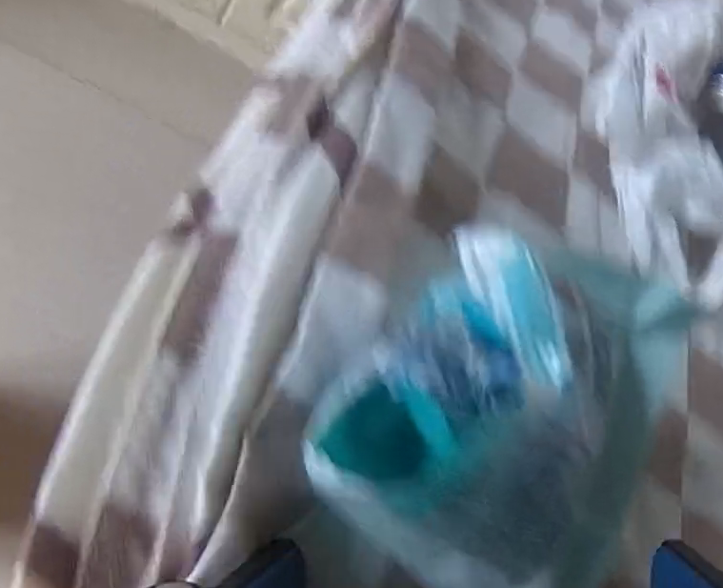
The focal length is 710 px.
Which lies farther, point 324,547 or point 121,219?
point 121,219

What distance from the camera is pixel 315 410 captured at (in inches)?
6.31

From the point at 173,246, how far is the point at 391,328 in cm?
6.0

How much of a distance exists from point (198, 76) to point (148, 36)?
12.4cm

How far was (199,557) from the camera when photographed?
0.131 metres

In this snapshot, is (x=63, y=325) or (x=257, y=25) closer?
(x=63, y=325)

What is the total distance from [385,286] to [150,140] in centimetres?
97.1

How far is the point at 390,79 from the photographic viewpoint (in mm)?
222

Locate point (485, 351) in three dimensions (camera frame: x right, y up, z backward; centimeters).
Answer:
(2.4, -1.1, -13.8)

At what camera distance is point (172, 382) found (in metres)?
0.155

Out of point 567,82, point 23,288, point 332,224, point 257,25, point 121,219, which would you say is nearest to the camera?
point 332,224

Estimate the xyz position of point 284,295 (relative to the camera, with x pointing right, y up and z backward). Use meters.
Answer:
(-0.019, 0.000, -0.170)

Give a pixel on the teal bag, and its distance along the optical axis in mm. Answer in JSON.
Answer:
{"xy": [482, 398], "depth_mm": 135}

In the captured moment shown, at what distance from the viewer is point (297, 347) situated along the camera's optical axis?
0.535 ft

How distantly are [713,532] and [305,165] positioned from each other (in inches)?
7.58

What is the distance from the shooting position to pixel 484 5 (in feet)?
0.995

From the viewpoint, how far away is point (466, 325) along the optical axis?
0.140 metres

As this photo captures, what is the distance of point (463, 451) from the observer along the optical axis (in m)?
0.136
